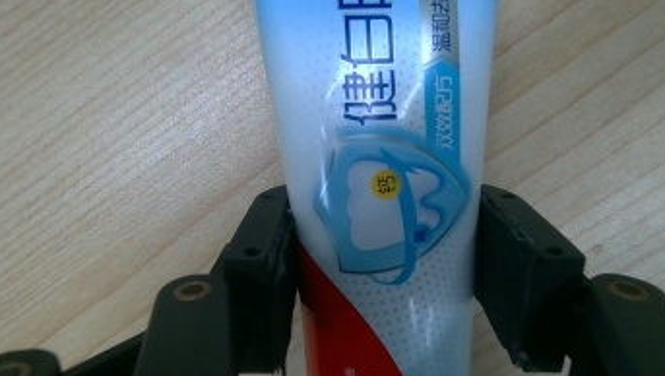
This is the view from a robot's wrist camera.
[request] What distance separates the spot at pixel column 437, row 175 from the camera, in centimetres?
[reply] Its depth is about 7.1 cm.
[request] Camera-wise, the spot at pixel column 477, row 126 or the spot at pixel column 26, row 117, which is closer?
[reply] The closer one is the spot at pixel column 477, row 126.
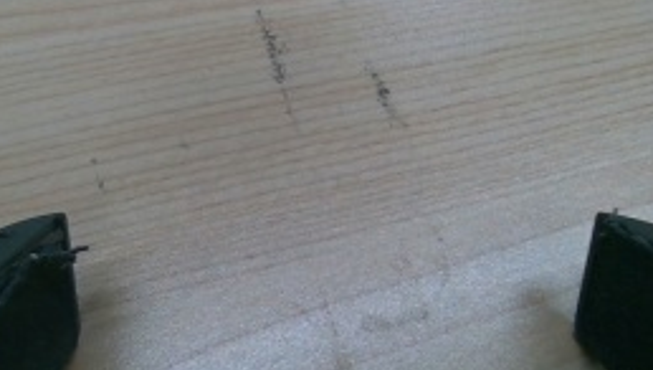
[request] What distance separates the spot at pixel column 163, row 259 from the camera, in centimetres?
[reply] Its depth is about 10.1 cm.
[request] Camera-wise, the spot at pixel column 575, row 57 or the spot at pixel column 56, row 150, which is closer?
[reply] The closer one is the spot at pixel column 56, row 150.
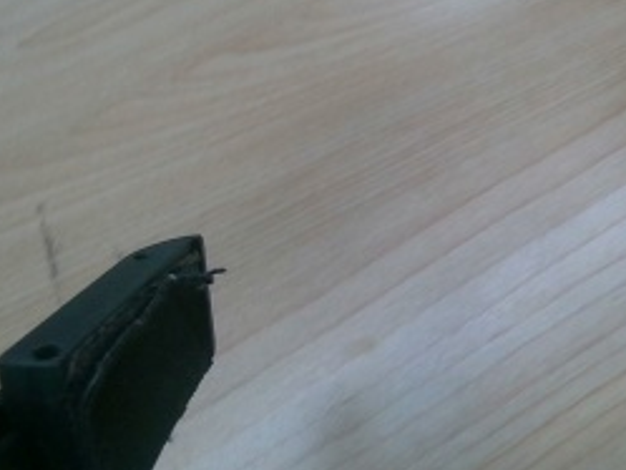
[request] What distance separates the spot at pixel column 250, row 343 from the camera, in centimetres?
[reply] Its depth is about 16.0 cm.
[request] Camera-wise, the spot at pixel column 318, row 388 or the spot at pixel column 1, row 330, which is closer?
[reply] The closer one is the spot at pixel column 318, row 388.
